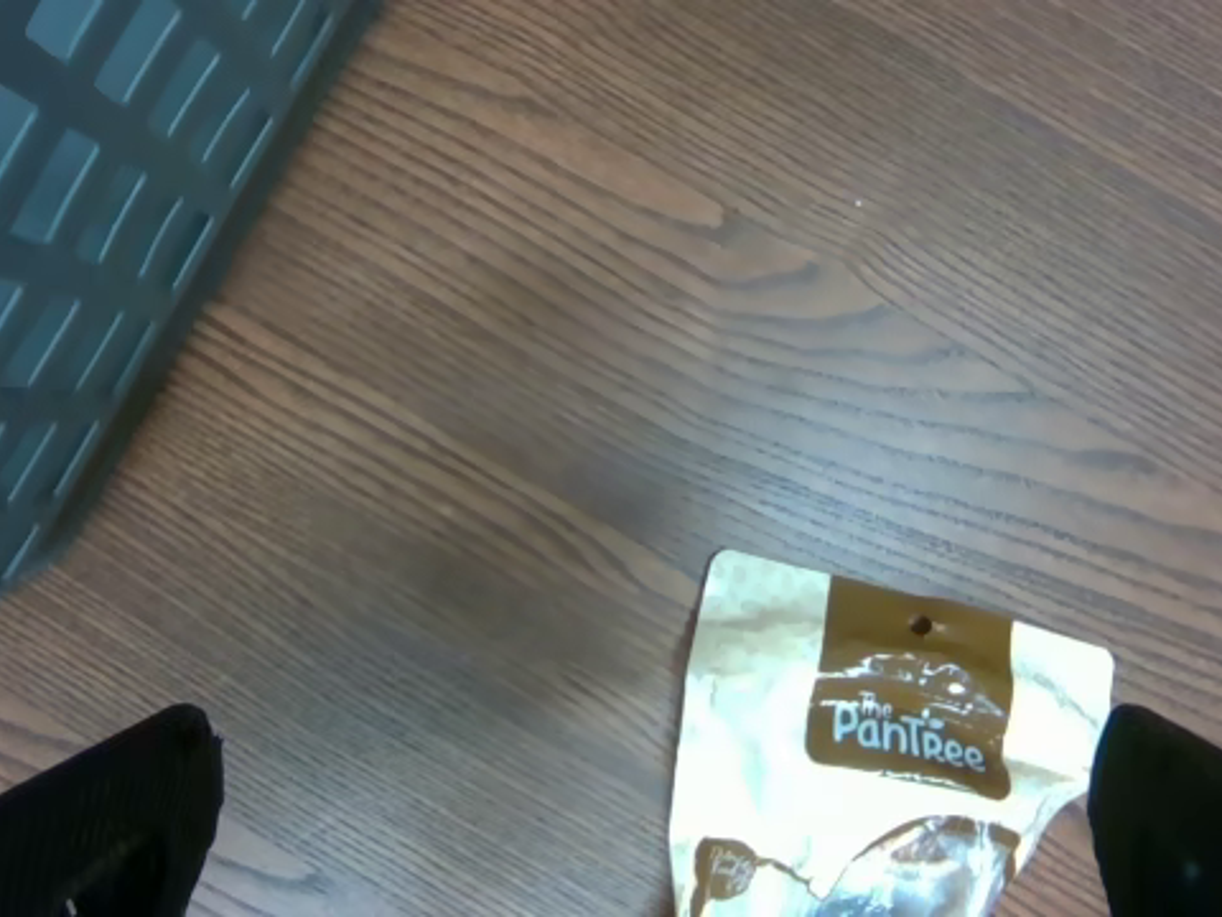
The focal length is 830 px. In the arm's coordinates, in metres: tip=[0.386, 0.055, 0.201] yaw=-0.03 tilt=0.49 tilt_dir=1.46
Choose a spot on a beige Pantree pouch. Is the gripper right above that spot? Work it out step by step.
Beige Pantree pouch: at (897, 714)
Spot straight below the gripper: (613, 571)
Offset right in the image: about 0.097 m
Offset up in the image: about -0.046 m
Image right, in the arm's axes = (cos(yaw), sin(yaw)) = (cos(-0.03), sin(-0.03)) = (1.000, -0.030)
Image up, in the arm's axes = (-sin(yaw), cos(yaw)) = (0.030, 1.000)
Move = offset right * image right + offset up * image up = 0.097 * (1.000, -0.030) + (-0.046) * (0.030, 1.000) = (0.096, -0.049) m
Target = tip + move = (0.386, 0.055) + (0.096, -0.049) = (0.482, 0.006) m
Distance to move = sqrt(0.096^2 + (-0.049)^2) = 0.108 m
Lined up (within 0.02 m)? 0.108 >= 0.02, so no
